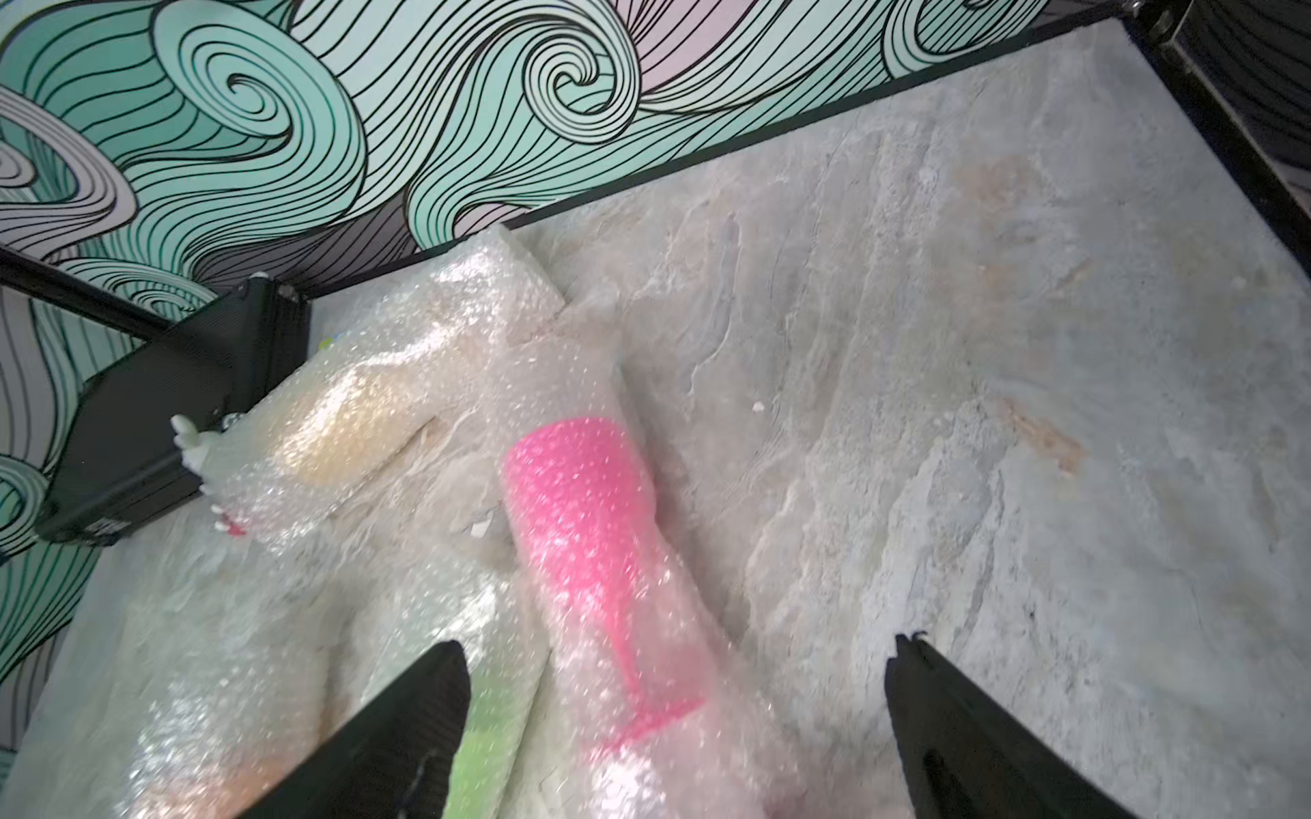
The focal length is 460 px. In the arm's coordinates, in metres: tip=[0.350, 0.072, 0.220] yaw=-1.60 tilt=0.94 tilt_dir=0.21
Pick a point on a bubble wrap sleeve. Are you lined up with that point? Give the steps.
Bubble wrap sleeve: pixel (398, 373)
Spot straight below the gripper: (778, 647)
Error right in the image ~ -0.299 m
Error up in the image ~ 0.195 m
Image right, in the arm's axes = (cos(yaw), sin(yaw)) = (cos(-1.60), sin(-1.60)) = (-0.029, -1.000)
Image up, in the arm's axes = (-sin(yaw), cos(yaw)) = (1.000, -0.029)
Move = error right * image right + error up * image up = -0.299 * (-0.029, -1.000) + 0.195 * (1.000, -0.029) = (0.204, 0.293) m
Goal = tip + move = (0.350, 0.072) + (0.204, 0.293) = (0.554, 0.365) m
Distance to move = sqrt(0.204**2 + 0.293**2) = 0.357 m
Lined up (within 0.02 m)? 0.357 >= 0.02, so no
